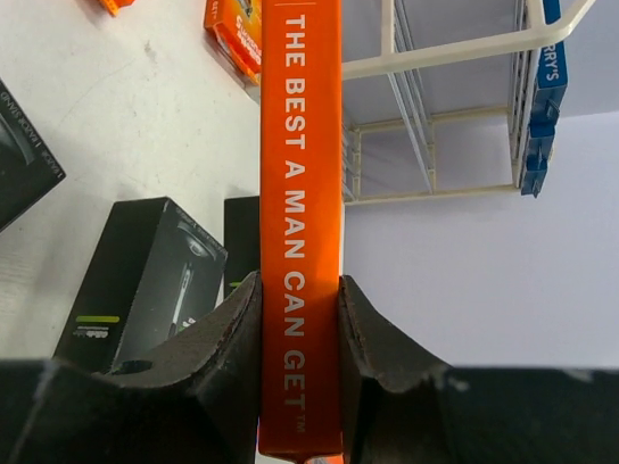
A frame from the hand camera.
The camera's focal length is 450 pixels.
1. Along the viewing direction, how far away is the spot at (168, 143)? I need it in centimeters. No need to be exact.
roughly 44 cm
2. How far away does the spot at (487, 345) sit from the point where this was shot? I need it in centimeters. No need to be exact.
roughly 85 cm
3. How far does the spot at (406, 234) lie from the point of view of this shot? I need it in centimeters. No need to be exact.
roughly 97 cm
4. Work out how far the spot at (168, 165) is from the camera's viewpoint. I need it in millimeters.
roughly 435 mm
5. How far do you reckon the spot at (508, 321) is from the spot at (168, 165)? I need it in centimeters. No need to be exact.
roughly 70 cm
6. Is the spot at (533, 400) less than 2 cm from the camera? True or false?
false
